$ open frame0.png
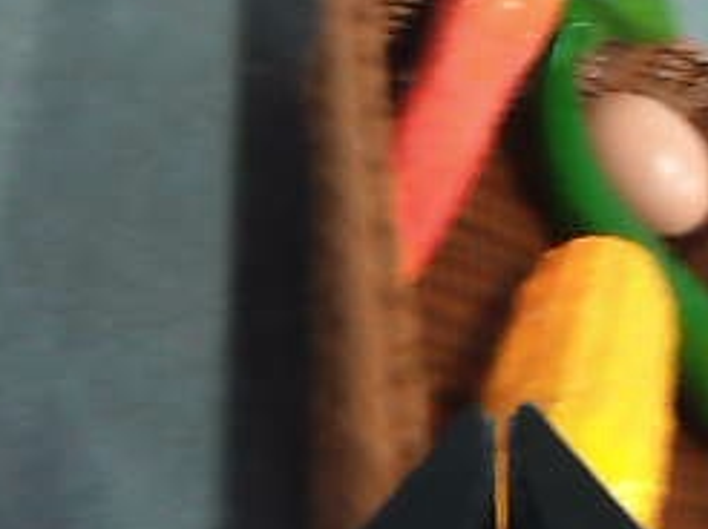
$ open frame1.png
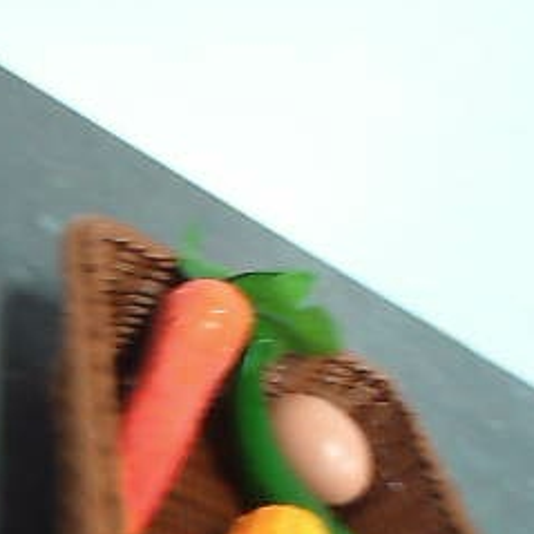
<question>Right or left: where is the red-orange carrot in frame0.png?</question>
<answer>right</answer>
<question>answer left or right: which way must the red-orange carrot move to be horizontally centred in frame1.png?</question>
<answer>right</answer>
